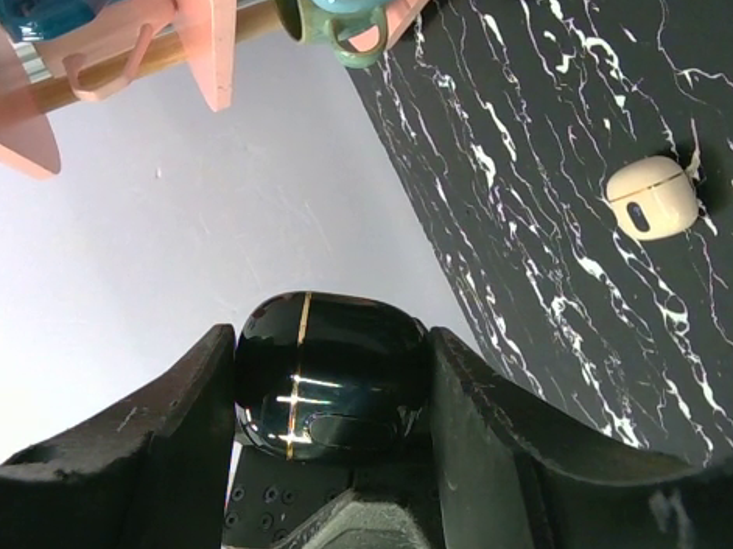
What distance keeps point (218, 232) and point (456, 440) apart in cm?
70.2

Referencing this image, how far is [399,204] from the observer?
813 millimetres

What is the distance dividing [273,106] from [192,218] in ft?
0.603

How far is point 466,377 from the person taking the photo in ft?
0.354

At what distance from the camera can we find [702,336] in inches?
14.84

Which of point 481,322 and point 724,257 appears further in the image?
point 481,322

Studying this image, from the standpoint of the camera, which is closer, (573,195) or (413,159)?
(573,195)

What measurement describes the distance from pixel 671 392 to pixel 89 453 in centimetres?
43.8

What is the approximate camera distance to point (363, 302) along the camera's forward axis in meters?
0.139

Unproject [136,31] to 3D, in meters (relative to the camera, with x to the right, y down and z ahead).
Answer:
(-0.180, -0.189, 0.463)

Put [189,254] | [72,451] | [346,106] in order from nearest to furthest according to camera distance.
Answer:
[72,451], [189,254], [346,106]

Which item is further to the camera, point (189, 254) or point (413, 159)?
point (189, 254)

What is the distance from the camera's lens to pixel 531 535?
0.066m

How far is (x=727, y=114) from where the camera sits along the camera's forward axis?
0.960 feet

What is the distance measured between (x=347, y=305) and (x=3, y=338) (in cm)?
73.0

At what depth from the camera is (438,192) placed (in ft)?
2.206

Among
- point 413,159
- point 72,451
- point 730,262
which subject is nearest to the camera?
point 72,451

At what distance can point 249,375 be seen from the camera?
132mm

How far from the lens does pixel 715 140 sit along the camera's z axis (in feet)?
1.004

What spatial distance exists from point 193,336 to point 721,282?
58.8cm

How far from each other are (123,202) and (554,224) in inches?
21.06

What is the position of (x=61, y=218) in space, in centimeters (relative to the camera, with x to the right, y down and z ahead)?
(-38.1, -7.0, 74.3)

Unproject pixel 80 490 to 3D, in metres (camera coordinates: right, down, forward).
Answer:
(-0.026, 0.020, 0.054)
